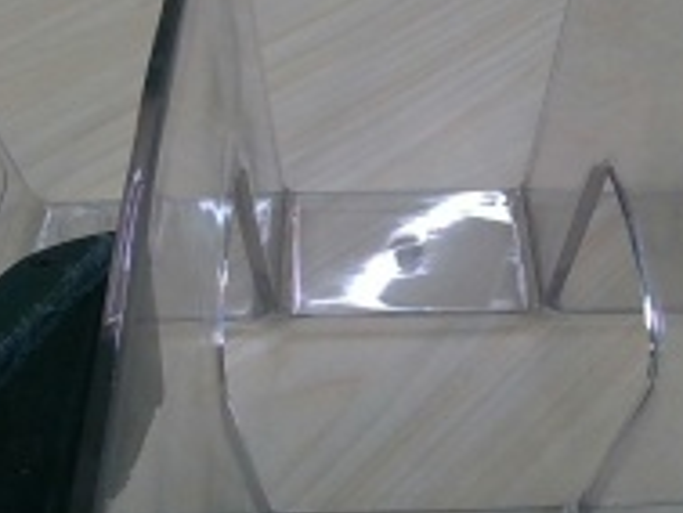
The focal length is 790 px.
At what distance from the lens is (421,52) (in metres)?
0.30

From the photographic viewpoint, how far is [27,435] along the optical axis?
0.07 m

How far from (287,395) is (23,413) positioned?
0.497 feet

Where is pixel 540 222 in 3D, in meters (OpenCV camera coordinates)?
(0.062, -0.011, 0.238)

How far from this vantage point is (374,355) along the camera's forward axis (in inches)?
8.85

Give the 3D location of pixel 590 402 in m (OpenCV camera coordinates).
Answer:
(0.069, 0.040, 0.213)

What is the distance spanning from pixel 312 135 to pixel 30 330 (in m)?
0.21

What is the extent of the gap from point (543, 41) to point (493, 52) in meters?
0.02

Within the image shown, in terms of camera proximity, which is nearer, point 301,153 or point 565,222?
point 565,222

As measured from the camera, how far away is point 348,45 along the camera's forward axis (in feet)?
0.99

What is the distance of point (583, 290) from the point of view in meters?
0.22

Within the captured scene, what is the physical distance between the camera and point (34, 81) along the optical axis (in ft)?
0.97

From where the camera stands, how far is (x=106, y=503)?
7.8cm

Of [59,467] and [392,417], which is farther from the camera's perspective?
[392,417]

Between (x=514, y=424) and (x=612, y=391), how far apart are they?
0.03 meters

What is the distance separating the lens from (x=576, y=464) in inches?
8.02

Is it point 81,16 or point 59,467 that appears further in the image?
point 81,16

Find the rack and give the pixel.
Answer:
(406,254)
